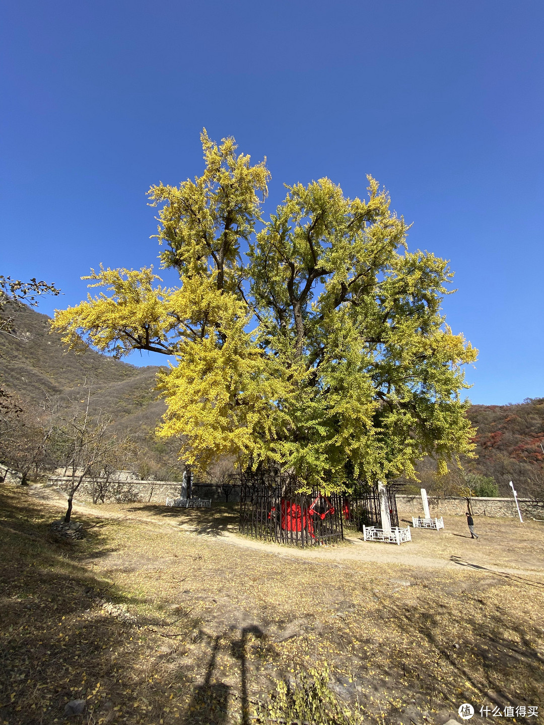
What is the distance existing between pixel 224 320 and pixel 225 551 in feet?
23.1

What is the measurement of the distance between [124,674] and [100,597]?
2232 mm

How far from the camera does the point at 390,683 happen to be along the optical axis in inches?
141

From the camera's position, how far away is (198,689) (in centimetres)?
317

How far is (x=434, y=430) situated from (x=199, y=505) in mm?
15184

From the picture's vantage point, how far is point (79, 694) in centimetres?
277

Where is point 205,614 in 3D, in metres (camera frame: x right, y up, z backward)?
(-1.02, -3.86, -4.98)

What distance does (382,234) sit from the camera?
44.8 feet

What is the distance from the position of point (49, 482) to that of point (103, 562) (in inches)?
635

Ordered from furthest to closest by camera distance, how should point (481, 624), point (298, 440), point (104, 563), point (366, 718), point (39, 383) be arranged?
point (39, 383) > point (298, 440) > point (104, 563) > point (481, 624) > point (366, 718)

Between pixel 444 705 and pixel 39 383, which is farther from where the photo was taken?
pixel 39 383

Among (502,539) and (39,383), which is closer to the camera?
(502,539)

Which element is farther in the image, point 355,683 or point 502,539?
point 502,539

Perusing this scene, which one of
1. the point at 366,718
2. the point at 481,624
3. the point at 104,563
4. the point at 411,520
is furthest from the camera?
the point at 411,520

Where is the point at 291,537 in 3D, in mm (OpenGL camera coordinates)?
(705, -6201, -11539)

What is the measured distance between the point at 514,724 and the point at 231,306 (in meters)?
10.0

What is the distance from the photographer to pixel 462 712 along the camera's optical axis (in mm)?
3199

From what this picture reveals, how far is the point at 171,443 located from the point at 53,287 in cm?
2645

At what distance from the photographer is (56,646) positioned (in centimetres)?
336

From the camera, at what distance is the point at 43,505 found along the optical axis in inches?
538

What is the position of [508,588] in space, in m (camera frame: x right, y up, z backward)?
(5.25, -5.02, -7.21)

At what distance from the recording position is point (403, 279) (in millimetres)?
13289

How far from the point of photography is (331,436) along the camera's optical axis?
1137 cm
